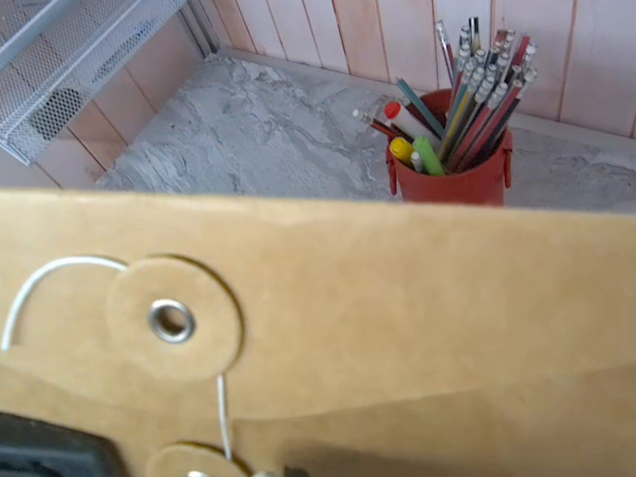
Query: i need the depth for the red pencil cup @ <450, 185>
[A] 9 inches
[B] 16 inches
Result: B
Query: Based on this photo, what's the distance between pixel <391, 329> and the red pencil cup @ <450, 185>?
[A] 9 inches
[B] 14 inches
[C] 5 inches
[D] 22 inches
Result: B
Query: I need to know: is pixel <437, 309> nearer the camera than pixel <95, 69> is?
[A] No
[B] Yes
Result: B
Query: Along the viewing direction, how far away is pixel <623, 170>?
[A] 10 inches
[B] 19 inches
Result: B
